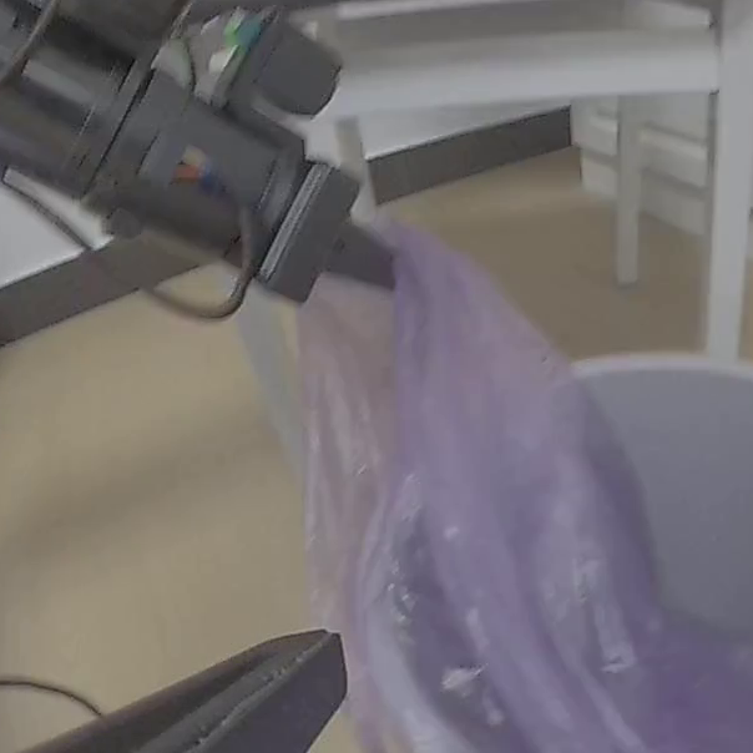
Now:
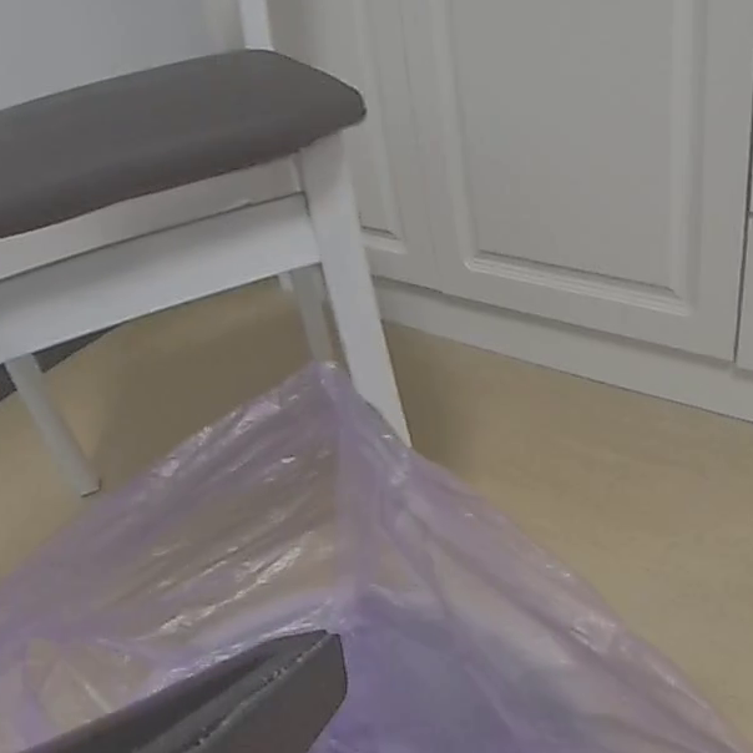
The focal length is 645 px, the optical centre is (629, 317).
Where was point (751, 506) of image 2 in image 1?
out of view
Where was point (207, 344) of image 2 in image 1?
[509, 219]
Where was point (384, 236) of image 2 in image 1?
[701, 145]
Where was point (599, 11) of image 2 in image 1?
out of view
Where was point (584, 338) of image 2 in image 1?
out of view
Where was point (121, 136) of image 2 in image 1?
out of view
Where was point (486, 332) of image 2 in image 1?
out of view
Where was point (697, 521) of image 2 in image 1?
out of view
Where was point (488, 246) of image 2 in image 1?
out of view
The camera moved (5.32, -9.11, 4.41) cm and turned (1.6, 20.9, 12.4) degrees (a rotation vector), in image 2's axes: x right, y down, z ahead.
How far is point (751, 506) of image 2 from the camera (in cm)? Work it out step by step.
In image 1: out of view, so can't triangulate
Estimated depth ~ 63.1 cm
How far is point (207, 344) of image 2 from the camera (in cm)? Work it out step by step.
In image 1: (509, 219)
Lens distortion: too large to triangulate
Estimated depth ~ 88.8 cm
